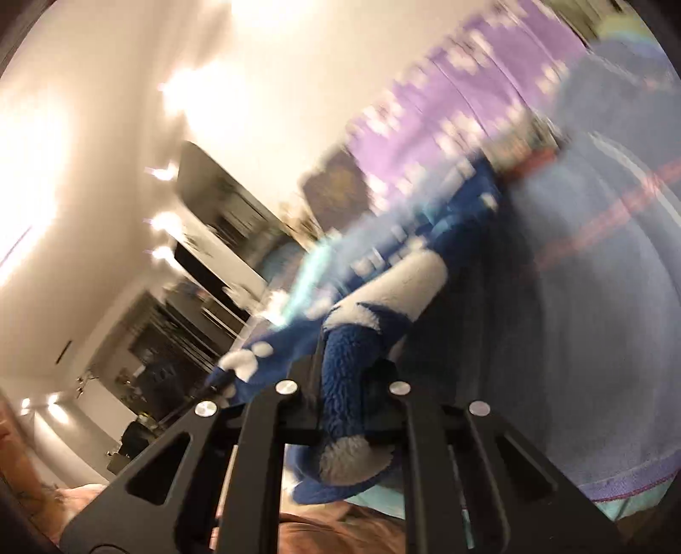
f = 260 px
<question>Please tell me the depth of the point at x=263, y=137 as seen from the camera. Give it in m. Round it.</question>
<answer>approx. 1.73 m</answer>
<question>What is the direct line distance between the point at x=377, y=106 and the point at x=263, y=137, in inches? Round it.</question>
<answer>approx. 37 in</answer>
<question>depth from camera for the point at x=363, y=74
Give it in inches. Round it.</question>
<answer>approx. 46 in</answer>
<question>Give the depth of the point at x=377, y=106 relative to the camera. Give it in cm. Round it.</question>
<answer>approx. 121 cm</answer>
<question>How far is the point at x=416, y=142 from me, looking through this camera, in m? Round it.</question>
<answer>approx. 1.14 m</answer>
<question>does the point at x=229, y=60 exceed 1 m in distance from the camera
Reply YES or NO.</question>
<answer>YES</answer>
